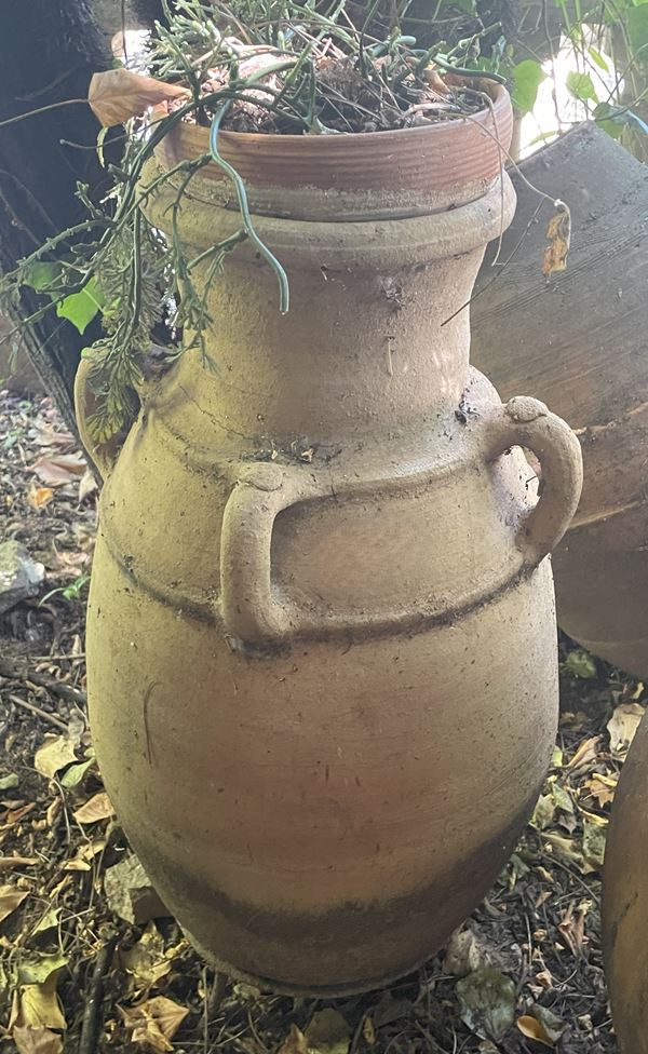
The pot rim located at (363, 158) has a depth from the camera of 1093 millimetres.
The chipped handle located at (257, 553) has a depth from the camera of 1126 millimetres.
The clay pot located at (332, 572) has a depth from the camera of 1171 millimetres.
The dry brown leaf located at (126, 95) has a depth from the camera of 1137 millimetres.
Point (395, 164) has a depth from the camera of 1102 millimetres.
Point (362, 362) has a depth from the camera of 1176 millimetres.
